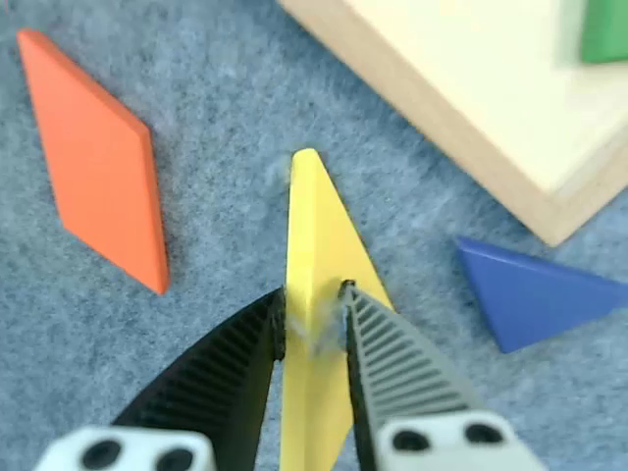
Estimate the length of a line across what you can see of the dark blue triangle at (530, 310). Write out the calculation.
Actual size ≈ 3.1 cm
Endpoints: (520, 348), (545, 260)
Size in pixels = √((545 − 520)² + (348 − 260)²) = 91 px
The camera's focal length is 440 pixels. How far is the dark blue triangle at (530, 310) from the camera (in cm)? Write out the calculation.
Distance = focal length × actual size ÷ size in pixels = 440 × 3.1 ÷ 91 = 15.0 cm
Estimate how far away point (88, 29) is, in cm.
10.9
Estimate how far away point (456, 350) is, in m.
0.16
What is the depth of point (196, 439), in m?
0.07
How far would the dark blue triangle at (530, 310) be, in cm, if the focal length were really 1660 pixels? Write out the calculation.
Distance = focal length × actual size ÷ size in pixels = 1660 × 3.1 ÷ 91 = 56.5 cm
